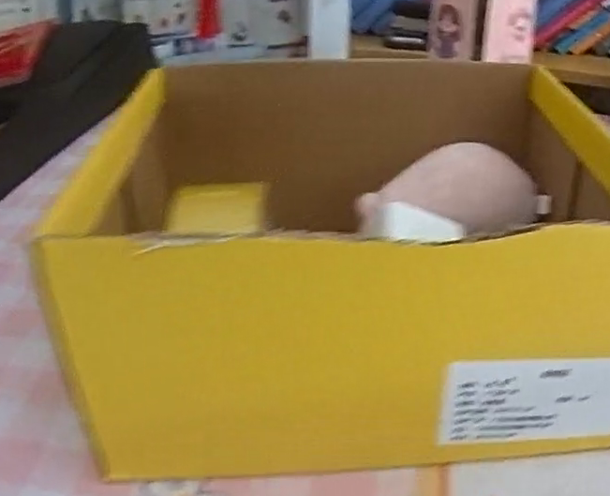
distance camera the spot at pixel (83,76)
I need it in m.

Approximately 0.716 meters

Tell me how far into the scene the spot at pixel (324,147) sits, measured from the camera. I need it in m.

Approximately 0.439 meters

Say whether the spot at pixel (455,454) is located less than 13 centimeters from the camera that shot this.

No

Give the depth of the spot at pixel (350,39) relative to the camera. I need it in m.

Approximately 0.802 meters

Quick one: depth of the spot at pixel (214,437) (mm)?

Approximately 276 millimeters

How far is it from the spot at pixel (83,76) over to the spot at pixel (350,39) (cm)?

Approximately 30.8 centimeters

